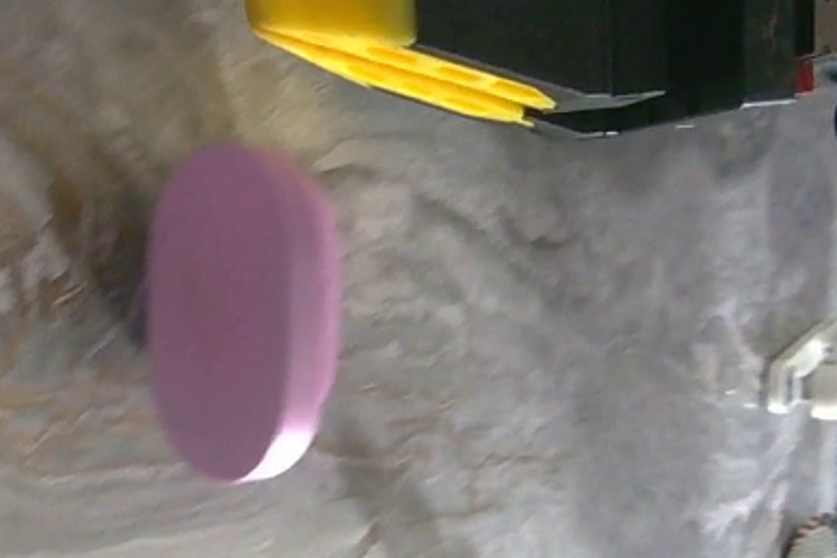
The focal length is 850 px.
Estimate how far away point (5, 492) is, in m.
0.16
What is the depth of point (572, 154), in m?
0.29
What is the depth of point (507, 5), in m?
0.14
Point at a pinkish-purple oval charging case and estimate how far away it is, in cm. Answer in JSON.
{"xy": [245, 236], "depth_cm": 13.9}
